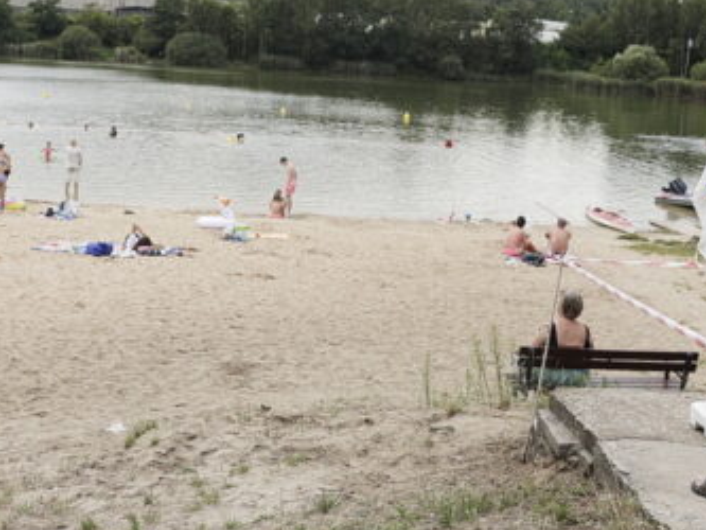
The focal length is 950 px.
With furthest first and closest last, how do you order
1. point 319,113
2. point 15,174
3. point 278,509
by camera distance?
point 319,113
point 15,174
point 278,509

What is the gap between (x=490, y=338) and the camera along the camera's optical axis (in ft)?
40.8

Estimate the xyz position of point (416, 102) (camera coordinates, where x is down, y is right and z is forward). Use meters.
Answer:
(-13.61, 5.31, 79.16)

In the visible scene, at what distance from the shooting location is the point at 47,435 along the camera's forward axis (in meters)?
7.53

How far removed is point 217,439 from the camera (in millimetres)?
6915

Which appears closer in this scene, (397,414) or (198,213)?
(397,414)

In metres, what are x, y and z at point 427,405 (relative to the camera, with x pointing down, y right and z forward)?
(1.12, 0.59, 7.65)

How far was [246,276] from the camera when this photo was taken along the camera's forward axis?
1564cm

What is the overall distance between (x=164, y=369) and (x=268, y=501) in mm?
4801

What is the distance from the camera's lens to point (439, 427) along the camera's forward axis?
662cm

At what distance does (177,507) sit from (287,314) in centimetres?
754

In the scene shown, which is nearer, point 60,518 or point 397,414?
point 60,518

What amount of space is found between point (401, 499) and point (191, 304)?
28.0 ft

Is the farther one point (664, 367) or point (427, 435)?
point (664, 367)

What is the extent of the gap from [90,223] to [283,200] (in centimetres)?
571

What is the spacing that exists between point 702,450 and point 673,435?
0.18 metres

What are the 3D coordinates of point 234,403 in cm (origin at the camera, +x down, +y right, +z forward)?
(124, -107, 858)

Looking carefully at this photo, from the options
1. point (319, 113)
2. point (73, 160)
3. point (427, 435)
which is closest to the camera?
point (427, 435)

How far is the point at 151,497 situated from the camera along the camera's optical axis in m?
5.69

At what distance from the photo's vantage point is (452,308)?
14261 millimetres

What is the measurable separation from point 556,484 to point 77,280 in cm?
1091

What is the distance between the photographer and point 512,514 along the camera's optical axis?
14.3 feet

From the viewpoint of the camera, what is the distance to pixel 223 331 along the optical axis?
11.8 metres
